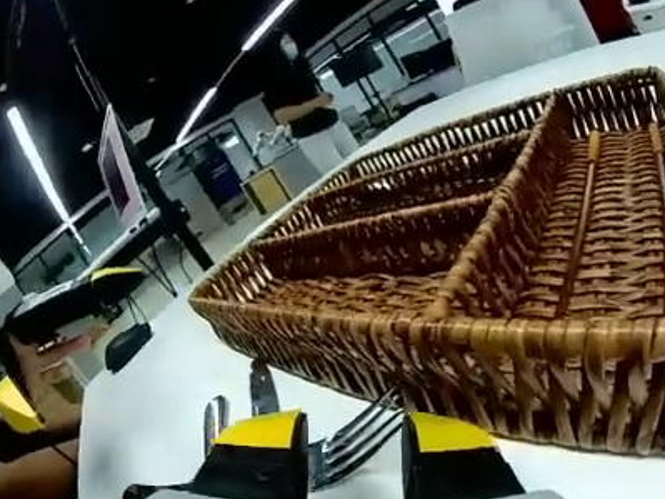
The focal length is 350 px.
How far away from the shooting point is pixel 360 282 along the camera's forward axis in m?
0.240

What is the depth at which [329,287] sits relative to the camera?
263mm

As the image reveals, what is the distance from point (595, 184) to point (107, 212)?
608.5 centimetres

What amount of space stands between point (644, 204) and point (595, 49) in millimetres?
825

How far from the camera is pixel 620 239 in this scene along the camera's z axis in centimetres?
12.6

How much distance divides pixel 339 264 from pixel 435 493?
0.654ft

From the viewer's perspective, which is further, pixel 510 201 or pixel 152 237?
pixel 152 237

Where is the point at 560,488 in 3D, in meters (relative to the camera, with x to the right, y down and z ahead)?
(0.064, 0.066, 0.066)

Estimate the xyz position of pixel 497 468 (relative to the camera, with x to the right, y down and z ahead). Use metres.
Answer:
(0.041, 0.054, 0.068)

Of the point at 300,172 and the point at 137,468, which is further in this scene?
the point at 300,172

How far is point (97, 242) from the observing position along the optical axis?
4801 mm

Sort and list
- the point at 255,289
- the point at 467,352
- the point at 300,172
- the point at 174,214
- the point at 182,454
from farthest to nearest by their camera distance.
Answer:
the point at 300,172 > the point at 174,214 > the point at 255,289 > the point at 182,454 > the point at 467,352

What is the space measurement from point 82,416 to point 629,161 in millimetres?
633

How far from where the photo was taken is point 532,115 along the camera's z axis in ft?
0.804

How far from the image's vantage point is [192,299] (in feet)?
0.907

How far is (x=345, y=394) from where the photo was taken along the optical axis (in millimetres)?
162

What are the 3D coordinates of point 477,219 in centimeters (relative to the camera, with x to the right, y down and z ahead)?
(6.8, -1.5, 15.8)

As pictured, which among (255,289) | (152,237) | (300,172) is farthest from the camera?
(300,172)

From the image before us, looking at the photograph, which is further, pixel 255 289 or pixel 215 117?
pixel 215 117

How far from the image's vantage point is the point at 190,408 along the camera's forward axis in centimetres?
22.7

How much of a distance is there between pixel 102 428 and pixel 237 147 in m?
5.715

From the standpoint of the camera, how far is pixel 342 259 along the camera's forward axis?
25.1cm

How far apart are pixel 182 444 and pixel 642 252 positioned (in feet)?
0.901
